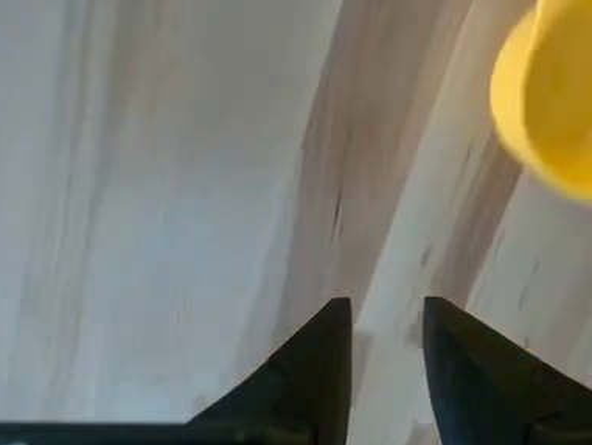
Weighing pixel <268, 405> against pixel <280, 63> for camera distance, the nearer is pixel <268, 405>.
Along the camera's viewing axis, pixel <128, 41> is 0.180 m out.
The scene depth at pixel <207, 178> is 0.195 m.
Taking depth into account, pixel <128, 41> and pixel <420, 304> are 0.151 m apart.
